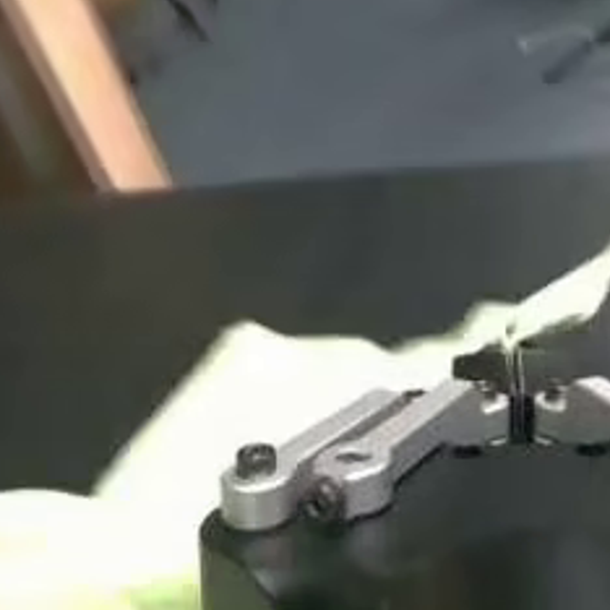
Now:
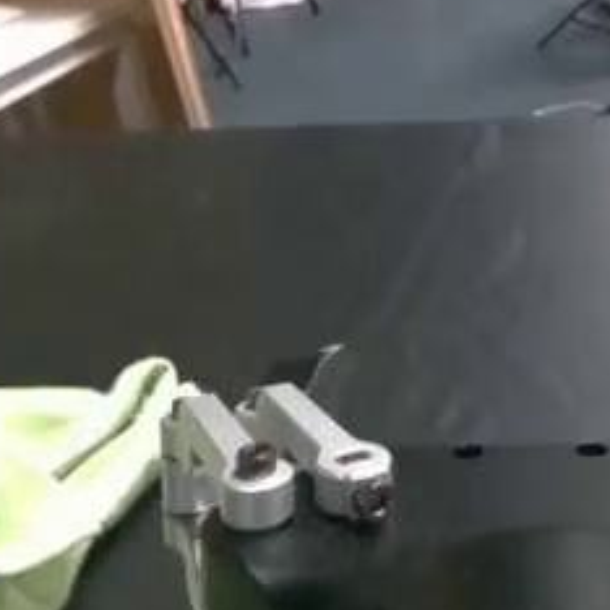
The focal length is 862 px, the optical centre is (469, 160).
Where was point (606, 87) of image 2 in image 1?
[597, 5]
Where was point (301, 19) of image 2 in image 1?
out of view
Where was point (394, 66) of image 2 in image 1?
[372, 1]
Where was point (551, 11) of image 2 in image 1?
out of view
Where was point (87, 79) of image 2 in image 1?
out of view
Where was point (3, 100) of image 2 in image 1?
out of view
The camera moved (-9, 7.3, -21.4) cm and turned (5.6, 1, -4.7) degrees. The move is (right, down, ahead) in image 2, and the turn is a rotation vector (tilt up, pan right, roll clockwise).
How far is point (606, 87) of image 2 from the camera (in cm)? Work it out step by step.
Match in image 1: (597, 5)
Lens distortion: small
Corrected for the turn = (597, 5) rotated by (-5.6, -1, 4.7) degrees = (589, 101)
Shift in x = 589 - 606 = -17 px
Pixels from centre = 589 - 469 = 120 px
Depth = (focal length * move right - pixels from centre * move ahead) / shift = (862 * (-9) - 120 * (-21.4)) / (-17) = (-7758 - (-2568)) / (-17) = -5190 / (-17) = 305.3 cm
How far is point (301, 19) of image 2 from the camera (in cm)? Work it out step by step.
Match in image 1: out of view, so can't triangulate
Depth by eye ~ 448.8 cm
